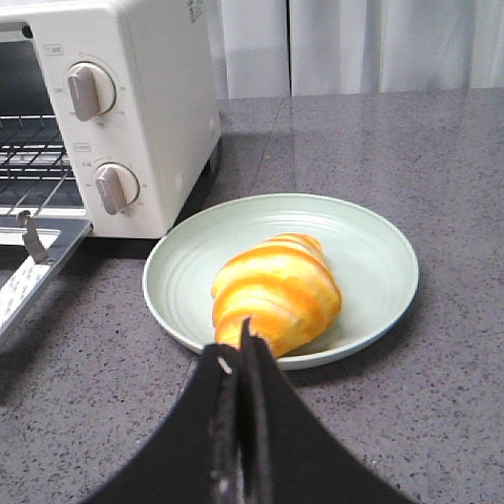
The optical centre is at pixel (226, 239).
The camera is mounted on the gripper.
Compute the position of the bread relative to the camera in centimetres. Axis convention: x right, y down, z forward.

(3.1, 2.6, 30.2)

